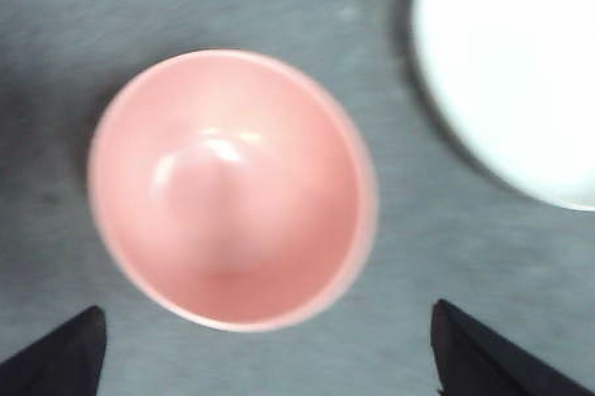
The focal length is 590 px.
the bowl seen at (233,183) forward distance from tips along the approach axis: 17.6 centimeters
the white plate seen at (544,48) in-plane fingertip correction: 18.3 centimeters to the right, then 1.3 centimeters up
the white plate axial distance ahead of gripper: 30.0 centimeters
the bowl seen at (233,183) sideways correction: 2.0 centimeters to the left
